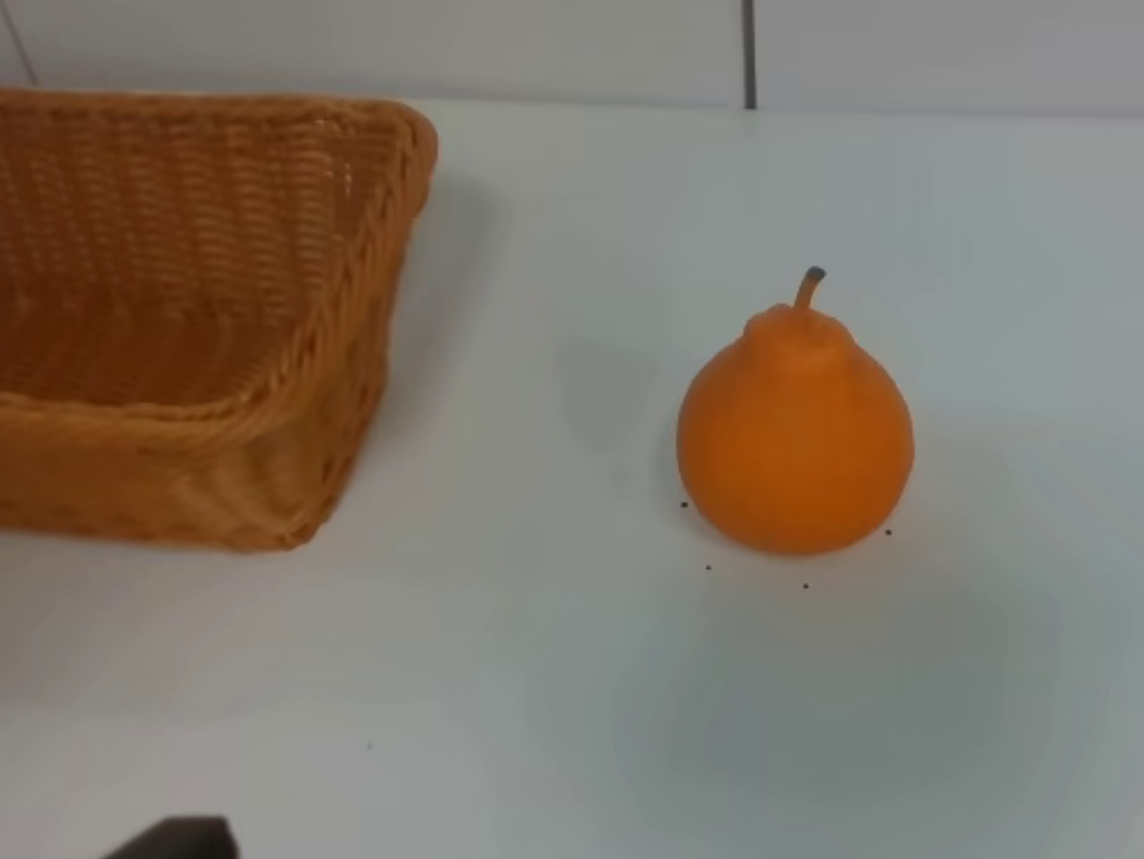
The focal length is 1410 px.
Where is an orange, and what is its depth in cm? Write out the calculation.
Location: (797, 438)
Endpoints: (690, 499), (885, 373)
Span in pixels = sqrt((885 - 690)^2 + (499 - 373)^2) = 232 px
True span ≈ 8.1 cm
Depth = focal length * true span / span in pixels = 1410 * 8.1 / 232 = 49.2 cm
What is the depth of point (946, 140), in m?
0.690
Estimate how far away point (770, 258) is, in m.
0.633
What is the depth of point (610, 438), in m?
0.558
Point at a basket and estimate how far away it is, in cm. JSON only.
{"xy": [186, 320], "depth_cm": 61.0}
